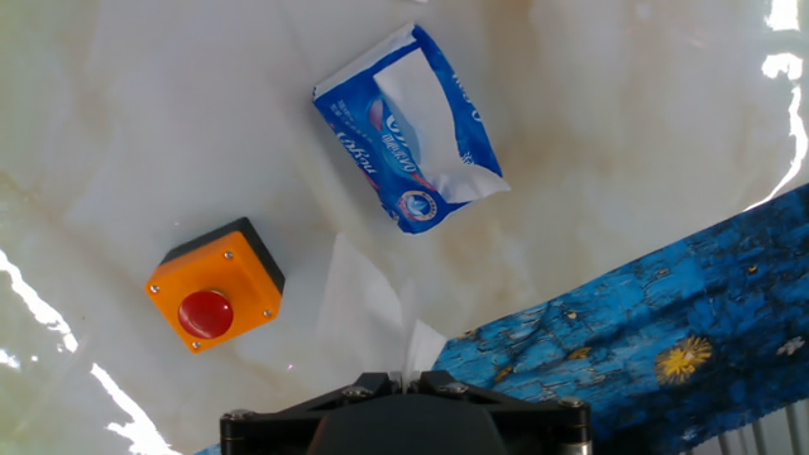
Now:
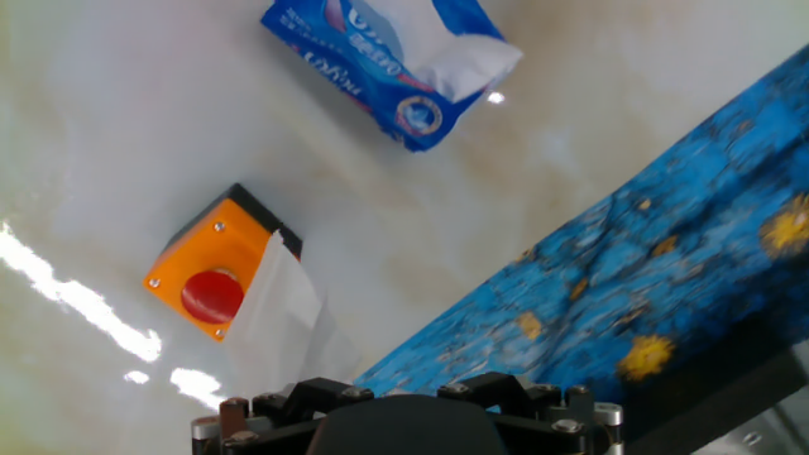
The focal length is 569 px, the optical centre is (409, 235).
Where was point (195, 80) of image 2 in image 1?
[238, 126]
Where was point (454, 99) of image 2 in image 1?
[449, 200]
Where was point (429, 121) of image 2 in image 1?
[424, 212]
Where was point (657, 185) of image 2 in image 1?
[585, 302]
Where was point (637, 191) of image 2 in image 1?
[569, 303]
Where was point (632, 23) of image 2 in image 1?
[594, 175]
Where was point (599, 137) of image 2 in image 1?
[550, 254]
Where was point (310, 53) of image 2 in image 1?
[342, 133]
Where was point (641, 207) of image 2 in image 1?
[568, 317]
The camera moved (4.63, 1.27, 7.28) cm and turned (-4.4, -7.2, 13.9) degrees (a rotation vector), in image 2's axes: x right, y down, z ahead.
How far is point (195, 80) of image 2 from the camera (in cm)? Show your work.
Same point in image 1: (238, 126)
Lens distortion: small
Corrected for the turn = (238, 126) rotated by (4.4, 7.2, -13.9) degrees = (285, 120)
Parallax in x = 285 - 195 = 90 px
Pixels from centre = 285 - 409 = -124 px
Depth = (focal length · move right - pixels from centre · move ahead) / parallax = (569 · 4.63 - (-124) · 7.28) / 90 = (2634.47 - (-902.72)) / 90 = 3537.19 / 90 = 39.3 cm
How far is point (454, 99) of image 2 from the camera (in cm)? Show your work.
Same point in image 1: (449, 200)
Lens distortion: small
Corrected for the turn = (449, 200) rotated by (4.4, 7.2, -13.9) degrees = (507, 138)
Parallax in x = 507 - 454 = 53 px
Pixels from centre = 507 - 409 = 98 px
Depth = (focal length · move right - pixels from centre · move ahead) / parallax = (569 · 4.63 - 98 · 7.28) / 53 = (2634.47 - 713.44) / 53 = 1921.03 / 53 = 36.2 cm
